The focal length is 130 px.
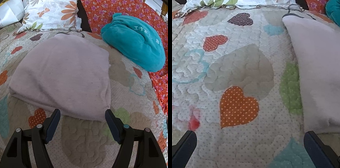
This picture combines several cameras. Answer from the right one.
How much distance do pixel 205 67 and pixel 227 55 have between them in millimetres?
47

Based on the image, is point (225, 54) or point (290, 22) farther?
point (290, 22)

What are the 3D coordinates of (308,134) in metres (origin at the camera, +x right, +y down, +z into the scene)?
(0.045, 0.042, 0.094)

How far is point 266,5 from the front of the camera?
1.206ft

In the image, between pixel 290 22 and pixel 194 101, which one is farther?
pixel 290 22

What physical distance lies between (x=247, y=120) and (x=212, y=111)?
48 millimetres

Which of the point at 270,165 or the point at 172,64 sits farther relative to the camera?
the point at 172,64

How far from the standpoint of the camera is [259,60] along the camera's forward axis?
0.218m

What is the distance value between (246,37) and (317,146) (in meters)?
0.247

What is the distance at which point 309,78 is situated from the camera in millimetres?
148

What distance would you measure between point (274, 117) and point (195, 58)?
180mm

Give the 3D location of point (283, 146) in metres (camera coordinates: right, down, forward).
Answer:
(0.033, 0.071, 0.130)

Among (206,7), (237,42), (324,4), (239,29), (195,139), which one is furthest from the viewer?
(324,4)

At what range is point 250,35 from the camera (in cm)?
27.2

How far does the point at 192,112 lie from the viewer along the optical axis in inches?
5.96

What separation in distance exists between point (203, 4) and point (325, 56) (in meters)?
0.410

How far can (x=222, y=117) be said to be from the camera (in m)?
0.150

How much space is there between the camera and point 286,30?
287mm

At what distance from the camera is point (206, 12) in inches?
13.53

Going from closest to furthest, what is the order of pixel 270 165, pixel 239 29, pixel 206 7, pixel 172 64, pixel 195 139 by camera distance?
pixel 195 139 → pixel 270 165 → pixel 172 64 → pixel 239 29 → pixel 206 7

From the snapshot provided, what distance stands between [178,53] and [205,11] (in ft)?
0.698

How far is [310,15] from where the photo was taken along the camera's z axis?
363mm

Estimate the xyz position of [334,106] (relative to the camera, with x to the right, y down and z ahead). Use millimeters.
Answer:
(94, 25, 128)
